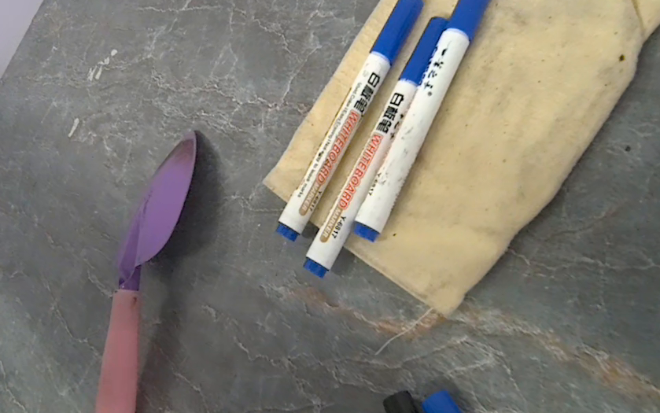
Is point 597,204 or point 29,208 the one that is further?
point 29,208

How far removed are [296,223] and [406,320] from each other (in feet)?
0.238

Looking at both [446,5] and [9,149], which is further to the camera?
[9,149]

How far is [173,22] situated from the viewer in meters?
0.411

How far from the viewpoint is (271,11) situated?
1.204 ft

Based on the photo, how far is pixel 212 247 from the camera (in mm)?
325

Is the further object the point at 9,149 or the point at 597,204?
the point at 9,149

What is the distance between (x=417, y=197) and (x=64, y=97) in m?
0.346

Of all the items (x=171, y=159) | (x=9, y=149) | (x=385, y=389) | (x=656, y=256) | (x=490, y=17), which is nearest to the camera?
(x=656, y=256)

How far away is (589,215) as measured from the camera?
24.4 centimetres

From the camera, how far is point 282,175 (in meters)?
0.310

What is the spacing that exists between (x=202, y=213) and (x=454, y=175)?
0.158 m

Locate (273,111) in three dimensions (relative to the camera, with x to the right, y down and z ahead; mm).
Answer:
(-38, -56, 338)

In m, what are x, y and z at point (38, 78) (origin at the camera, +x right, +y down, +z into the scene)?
(-0.284, -0.117, 0.482)

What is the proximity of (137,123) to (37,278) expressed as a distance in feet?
0.471

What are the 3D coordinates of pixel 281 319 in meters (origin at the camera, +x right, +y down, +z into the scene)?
(-0.028, 0.059, 0.288)

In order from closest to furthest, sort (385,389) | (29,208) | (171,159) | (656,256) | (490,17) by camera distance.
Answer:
(656,256) → (385,389) → (490,17) → (171,159) → (29,208)

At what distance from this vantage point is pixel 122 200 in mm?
375

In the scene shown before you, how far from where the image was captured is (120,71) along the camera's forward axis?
0.425 m

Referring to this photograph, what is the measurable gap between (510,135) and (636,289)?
0.078m

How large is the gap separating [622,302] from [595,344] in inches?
0.73

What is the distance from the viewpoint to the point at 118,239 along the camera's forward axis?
365mm

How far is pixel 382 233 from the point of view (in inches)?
10.77
